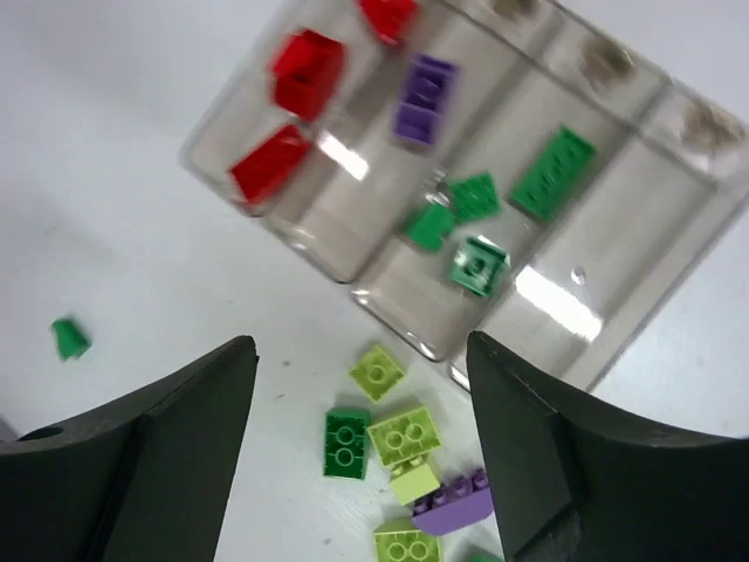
Looking from the camera, should the label 'the dark green lego @ <544, 190> is on the left of the yellow-green lego @ <406, 436>' be rejected?
=> yes
If this photo were flipped vertically, top to bottom, would the dark green lego @ <544, 190> be on the left or right side of the yellow-green lego @ <406, 436>?
=> right
Seen from the wrist camera, if the gripper carried a box over to the purple lego @ <457, 506>, which way would the gripper move, right or left?
=> right
